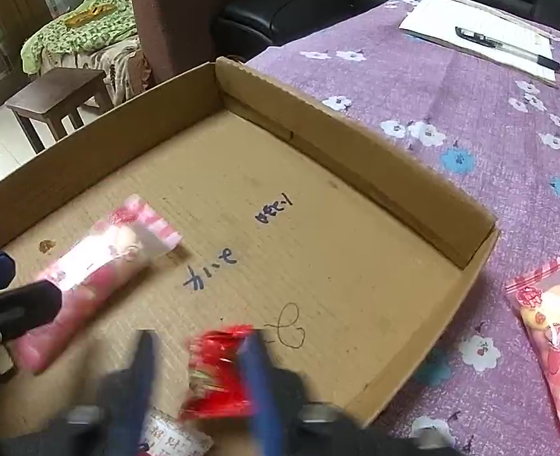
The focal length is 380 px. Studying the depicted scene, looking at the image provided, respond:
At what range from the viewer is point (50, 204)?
20.2 cm

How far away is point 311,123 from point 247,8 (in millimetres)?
1114

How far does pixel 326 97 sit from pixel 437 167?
3.95 inches

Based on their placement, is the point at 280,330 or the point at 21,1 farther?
the point at 21,1

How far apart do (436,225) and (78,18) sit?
7.661 feet

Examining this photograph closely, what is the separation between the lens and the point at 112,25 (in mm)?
1519

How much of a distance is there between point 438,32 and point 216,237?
0.355 meters

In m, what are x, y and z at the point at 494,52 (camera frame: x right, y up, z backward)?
(0.248, 0.189, -0.338)

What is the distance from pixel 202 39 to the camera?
1.187m

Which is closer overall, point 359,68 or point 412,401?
point 412,401

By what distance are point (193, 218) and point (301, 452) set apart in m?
0.147

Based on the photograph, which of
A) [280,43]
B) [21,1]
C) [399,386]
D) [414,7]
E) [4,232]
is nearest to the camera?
[399,386]

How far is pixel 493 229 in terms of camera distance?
151mm

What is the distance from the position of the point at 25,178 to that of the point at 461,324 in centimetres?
24.7

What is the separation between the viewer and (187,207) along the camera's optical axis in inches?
7.94

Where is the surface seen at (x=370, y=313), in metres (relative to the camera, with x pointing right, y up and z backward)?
(0.041, -0.037, -0.163)

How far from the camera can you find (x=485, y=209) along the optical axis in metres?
0.154

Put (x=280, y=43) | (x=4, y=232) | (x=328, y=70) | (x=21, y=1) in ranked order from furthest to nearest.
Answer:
(x=21, y=1) > (x=280, y=43) > (x=328, y=70) > (x=4, y=232)

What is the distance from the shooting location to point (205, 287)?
170 millimetres

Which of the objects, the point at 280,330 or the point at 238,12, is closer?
the point at 280,330

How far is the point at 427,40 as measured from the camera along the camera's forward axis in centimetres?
35.5

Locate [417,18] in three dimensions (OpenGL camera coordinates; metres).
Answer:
(0.177, 0.246, -0.384)

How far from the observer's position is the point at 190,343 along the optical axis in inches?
6.01
